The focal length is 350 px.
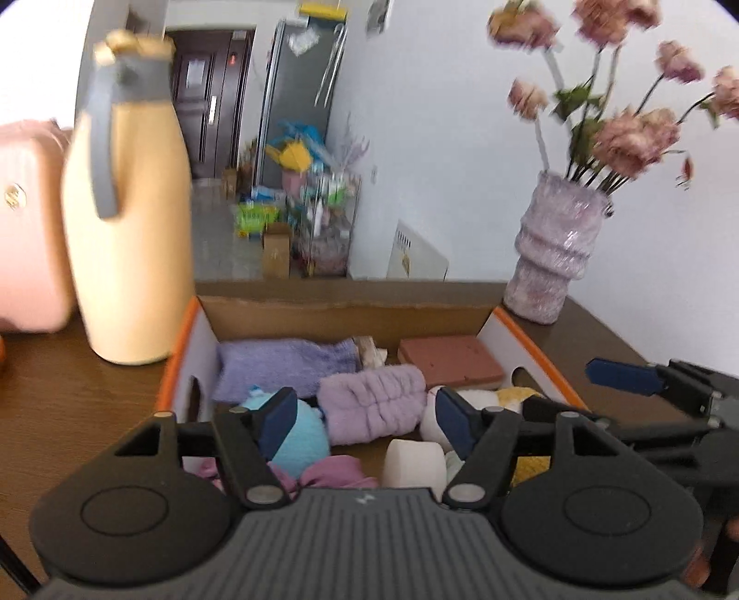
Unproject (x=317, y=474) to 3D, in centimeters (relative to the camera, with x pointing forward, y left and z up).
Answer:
(19.9, 3.1, -10.5)

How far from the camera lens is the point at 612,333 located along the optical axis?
1.850ft

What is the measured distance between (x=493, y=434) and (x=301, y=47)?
3.004 metres

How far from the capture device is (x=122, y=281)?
0.250 metres

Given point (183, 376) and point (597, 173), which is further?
point (597, 173)

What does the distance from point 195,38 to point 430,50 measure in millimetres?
3697

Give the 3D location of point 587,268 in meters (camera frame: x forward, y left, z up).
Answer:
(0.642, -0.482, 0.087)

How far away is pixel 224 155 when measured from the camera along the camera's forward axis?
385.8 centimetres

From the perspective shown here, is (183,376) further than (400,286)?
No

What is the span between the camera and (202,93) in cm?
333.1

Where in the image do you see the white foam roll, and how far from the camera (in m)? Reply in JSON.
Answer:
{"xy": [414, 464], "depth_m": 0.199}

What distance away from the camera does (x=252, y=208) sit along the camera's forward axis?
2478 mm

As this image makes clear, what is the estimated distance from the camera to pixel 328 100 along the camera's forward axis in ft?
8.126

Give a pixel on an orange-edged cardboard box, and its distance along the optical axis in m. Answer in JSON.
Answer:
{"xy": [184, 341], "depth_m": 0.243}

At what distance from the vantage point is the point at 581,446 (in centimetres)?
8.0

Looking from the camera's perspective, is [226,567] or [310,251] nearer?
[226,567]

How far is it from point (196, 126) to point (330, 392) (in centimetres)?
455.9

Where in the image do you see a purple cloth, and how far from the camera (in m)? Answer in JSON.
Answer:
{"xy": [281, 364], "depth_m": 0.283}

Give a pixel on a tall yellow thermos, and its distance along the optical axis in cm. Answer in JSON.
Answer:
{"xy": [127, 240], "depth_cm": 23.7}

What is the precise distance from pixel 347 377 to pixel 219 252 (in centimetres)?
236.7

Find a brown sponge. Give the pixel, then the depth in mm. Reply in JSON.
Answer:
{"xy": [450, 362], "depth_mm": 343}

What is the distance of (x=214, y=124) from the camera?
11.814 ft

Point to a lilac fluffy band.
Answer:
(372,404)
